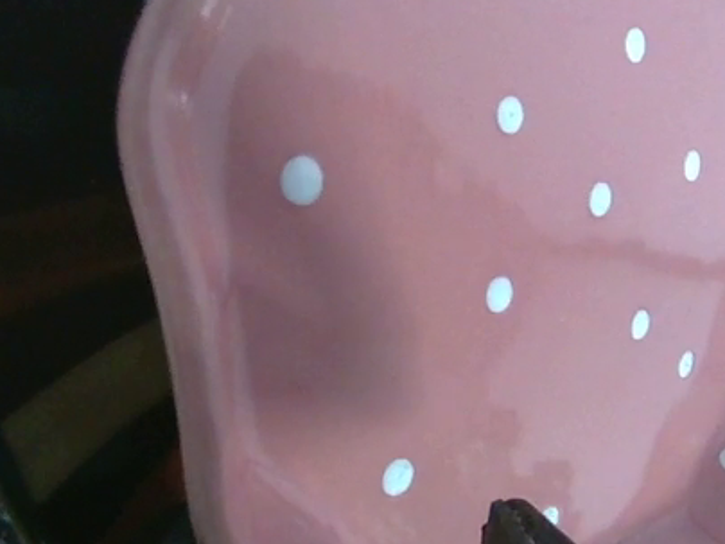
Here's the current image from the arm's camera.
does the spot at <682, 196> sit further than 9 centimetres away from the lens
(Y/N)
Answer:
Y
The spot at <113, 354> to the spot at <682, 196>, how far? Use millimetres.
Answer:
123
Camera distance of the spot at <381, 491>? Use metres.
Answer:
0.115
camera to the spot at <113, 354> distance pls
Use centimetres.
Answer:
8.7
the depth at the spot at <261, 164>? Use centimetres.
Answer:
9.2
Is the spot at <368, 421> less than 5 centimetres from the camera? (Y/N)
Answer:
N
